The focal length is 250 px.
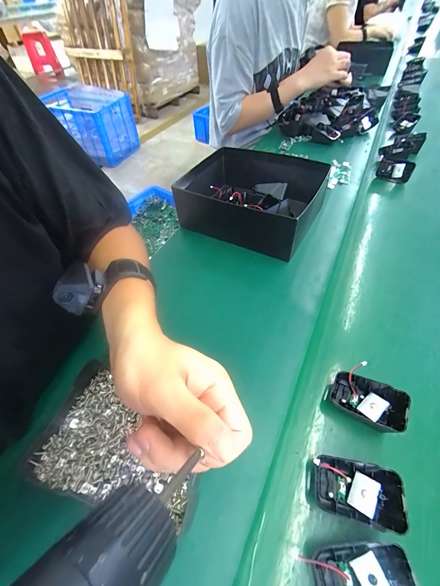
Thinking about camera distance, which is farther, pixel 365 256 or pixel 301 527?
pixel 365 256

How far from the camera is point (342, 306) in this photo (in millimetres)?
370

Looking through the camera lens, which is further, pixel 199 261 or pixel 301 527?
pixel 199 261

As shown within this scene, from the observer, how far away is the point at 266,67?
2.356 ft

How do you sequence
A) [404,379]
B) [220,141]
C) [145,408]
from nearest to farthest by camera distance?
[145,408] → [404,379] → [220,141]

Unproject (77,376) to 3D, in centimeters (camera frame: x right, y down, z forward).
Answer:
(-15.6, 9.2, 27.5)

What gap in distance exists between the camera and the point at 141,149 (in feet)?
7.465

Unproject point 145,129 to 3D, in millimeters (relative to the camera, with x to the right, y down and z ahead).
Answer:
(-713, -1569, 2402)

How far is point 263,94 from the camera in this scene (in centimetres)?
70.4

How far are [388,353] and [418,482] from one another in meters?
0.135

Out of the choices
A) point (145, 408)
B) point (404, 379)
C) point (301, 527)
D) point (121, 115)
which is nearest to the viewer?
point (145, 408)

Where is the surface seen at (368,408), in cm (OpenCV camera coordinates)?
(16.0, 12.5, 27.1)

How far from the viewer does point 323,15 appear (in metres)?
1.385

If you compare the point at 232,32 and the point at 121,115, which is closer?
the point at 232,32

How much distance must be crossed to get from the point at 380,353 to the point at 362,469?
0.479ft

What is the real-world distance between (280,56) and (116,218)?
2.554 ft

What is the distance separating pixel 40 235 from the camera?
0.741 feet

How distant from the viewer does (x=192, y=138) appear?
8.140 feet

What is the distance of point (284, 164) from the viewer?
19.24 inches

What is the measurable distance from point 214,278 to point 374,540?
14.04 inches

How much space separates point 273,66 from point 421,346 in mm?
832

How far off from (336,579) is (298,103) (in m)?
1.037

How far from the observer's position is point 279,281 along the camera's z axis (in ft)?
1.303
